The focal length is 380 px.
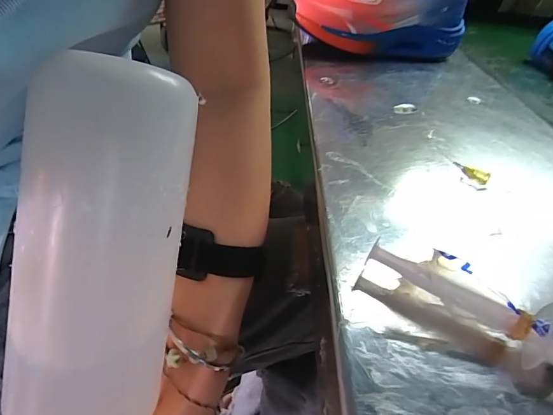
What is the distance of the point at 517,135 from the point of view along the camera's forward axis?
353mm

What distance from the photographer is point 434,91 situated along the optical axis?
425mm

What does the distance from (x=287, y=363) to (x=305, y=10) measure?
0.390 m

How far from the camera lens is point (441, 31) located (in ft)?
1.621

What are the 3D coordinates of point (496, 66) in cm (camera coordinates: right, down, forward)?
(34.2, -22.1, 63.5)

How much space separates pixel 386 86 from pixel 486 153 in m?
0.133

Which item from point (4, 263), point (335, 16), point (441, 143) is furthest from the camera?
point (335, 16)

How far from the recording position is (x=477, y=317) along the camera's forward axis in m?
0.174

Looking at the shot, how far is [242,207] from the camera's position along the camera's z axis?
0.252 meters

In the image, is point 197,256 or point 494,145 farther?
point 494,145

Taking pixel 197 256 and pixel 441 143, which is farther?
pixel 441 143

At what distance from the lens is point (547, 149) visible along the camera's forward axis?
342 millimetres

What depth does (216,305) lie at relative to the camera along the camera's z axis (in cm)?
25.2

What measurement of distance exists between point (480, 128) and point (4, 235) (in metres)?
0.400

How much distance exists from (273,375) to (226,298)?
0.161 m

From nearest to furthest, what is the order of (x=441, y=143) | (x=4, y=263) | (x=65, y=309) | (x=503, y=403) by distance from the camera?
(x=503, y=403) → (x=65, y=309) → (x=4, y=263) → (x=441, y=143)

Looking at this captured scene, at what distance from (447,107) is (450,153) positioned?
0.107 metres

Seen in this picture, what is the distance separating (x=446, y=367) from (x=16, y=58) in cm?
22.1

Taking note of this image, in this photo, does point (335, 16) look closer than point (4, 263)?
No

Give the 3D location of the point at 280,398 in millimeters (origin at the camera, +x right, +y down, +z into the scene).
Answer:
(3, 198, 398)

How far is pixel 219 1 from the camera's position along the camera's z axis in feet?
0.735

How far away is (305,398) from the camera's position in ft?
1.128

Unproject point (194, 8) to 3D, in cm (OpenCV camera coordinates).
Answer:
(-5.0, -11.9, 22.4)
